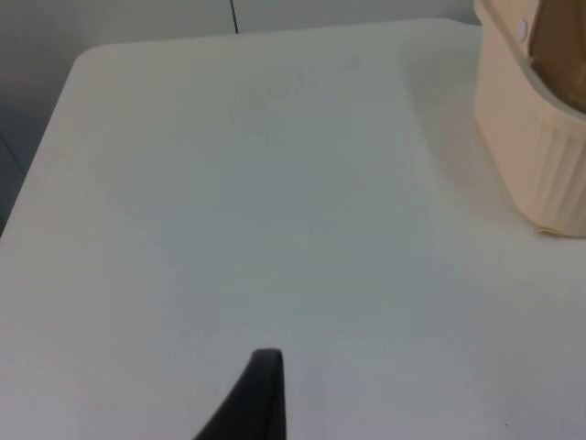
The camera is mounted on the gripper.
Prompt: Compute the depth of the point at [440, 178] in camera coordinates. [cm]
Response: about 54.9cm

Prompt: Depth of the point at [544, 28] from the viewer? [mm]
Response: about 432mm

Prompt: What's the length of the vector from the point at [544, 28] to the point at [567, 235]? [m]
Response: about 0.173m

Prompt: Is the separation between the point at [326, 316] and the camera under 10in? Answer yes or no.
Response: no

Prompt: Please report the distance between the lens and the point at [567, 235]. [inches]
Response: about 19.2in

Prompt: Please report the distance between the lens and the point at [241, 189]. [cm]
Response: about 56.0cm

